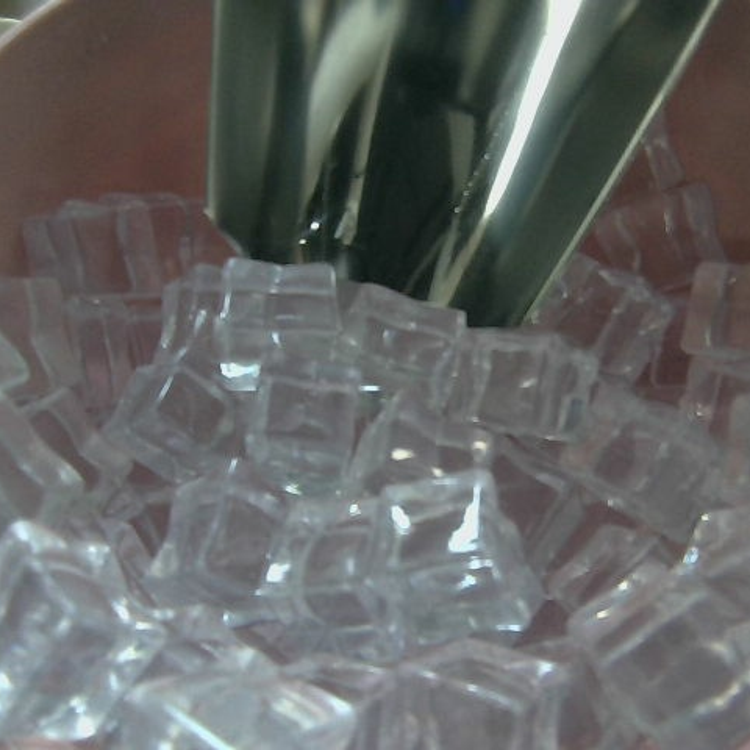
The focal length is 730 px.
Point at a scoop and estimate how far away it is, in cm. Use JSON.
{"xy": [427, 141], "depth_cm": 15.3}
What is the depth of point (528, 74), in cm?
13.8
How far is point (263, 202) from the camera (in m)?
0.161
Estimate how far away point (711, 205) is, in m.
0.186
